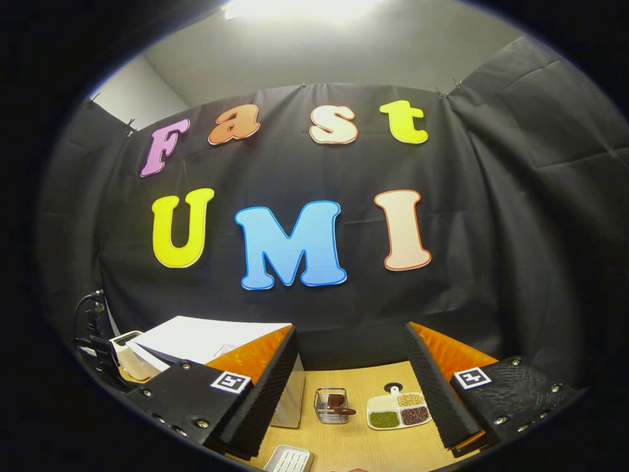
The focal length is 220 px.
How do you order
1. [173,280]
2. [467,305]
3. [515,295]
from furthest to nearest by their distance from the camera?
1. [173,280]
2. [467,305]
3. [515,295]

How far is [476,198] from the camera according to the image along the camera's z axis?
59.3 centimetres

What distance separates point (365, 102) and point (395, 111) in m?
0.14

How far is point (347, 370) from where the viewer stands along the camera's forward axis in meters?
0.57

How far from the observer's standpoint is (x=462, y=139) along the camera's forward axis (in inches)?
24.80

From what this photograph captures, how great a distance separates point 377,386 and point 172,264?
827 millimetres

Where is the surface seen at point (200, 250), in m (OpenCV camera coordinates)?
(-0.400, 0.055, 0.653)

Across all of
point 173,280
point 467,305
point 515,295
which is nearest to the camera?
point 515,295

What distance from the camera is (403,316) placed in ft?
2.00

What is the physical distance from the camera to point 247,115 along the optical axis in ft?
2.33

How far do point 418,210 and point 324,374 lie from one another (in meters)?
0.73

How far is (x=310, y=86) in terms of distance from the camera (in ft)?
2.46

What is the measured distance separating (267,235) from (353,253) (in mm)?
290

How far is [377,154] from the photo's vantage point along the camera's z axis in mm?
702

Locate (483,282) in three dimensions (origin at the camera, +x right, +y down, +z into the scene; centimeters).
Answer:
(60.3, 19.1, 55.8)

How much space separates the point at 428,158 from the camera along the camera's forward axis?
68.0cm

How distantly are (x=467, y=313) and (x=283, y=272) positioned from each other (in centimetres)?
68.7

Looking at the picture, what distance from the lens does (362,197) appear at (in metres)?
0.69

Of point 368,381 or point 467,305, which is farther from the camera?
point 467,305

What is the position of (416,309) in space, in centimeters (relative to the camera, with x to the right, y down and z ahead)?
(34.0, 28.8, 61.1)

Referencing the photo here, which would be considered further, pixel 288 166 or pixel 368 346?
pixel 288 166

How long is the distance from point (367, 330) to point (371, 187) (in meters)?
0.55

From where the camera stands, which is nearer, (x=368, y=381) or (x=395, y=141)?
(x=368, y=381)
